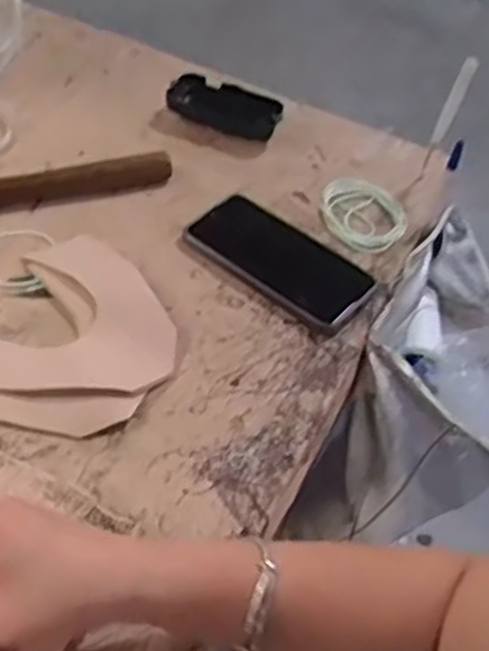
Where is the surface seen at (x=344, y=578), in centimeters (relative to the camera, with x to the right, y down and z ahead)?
(5.2, 13.2, 42.0)

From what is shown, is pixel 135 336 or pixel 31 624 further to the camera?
pixel 135 336

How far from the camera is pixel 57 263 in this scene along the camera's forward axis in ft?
2.082

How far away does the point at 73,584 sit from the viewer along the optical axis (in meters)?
0.377

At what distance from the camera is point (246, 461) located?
54.3cm

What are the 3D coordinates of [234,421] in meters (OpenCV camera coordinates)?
(-0.007, 0.068, 0.564)

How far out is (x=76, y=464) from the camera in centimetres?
52.5

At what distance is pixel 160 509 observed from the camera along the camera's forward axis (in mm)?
510

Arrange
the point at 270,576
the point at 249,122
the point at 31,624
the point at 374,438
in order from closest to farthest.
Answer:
the point at 31,624
the point at 270,576
the point at 374,438
the point at 249,122

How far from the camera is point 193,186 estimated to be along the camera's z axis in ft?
2.366

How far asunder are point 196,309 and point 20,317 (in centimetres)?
13.6

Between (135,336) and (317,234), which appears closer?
(135,336)

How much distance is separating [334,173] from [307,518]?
13.01 inches

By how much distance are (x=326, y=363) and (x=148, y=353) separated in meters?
0.135

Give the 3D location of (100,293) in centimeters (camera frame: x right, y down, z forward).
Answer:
(-11.2, -2.5, 61.8)

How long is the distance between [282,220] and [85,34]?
1.109ft

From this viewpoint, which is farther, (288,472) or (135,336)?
(135,336)

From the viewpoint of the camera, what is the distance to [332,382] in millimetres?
597

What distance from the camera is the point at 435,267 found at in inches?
31.05

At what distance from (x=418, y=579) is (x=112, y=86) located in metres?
0.573

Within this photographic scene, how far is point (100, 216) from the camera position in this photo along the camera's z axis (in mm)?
673

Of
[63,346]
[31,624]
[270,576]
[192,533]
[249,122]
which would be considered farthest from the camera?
[249,122]

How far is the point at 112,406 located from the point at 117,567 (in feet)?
0.604
